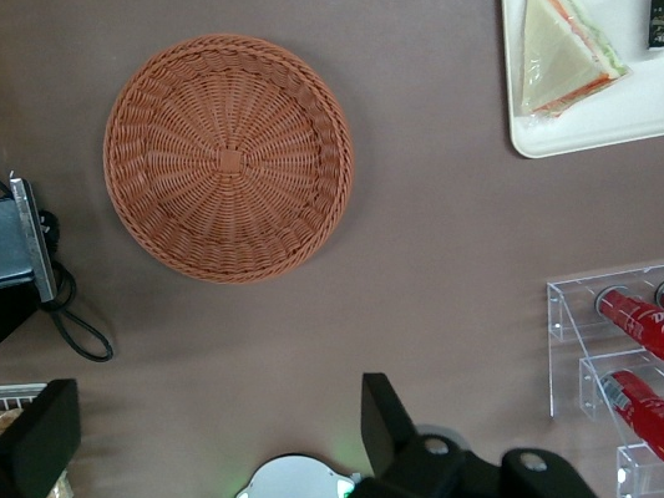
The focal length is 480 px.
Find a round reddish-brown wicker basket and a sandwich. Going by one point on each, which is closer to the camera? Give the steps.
Round reddish-brown wicker basket: pixel (228, 151), depth ≈ 60.8 cm
Sandwich: pixel (572, 61), depth ≈ 52.7 cm
Compare the depths: 52.7 < 60.8
Closer to the camera: sandwich
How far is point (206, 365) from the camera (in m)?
0.70
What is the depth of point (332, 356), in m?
0.70
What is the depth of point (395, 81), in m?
0.59
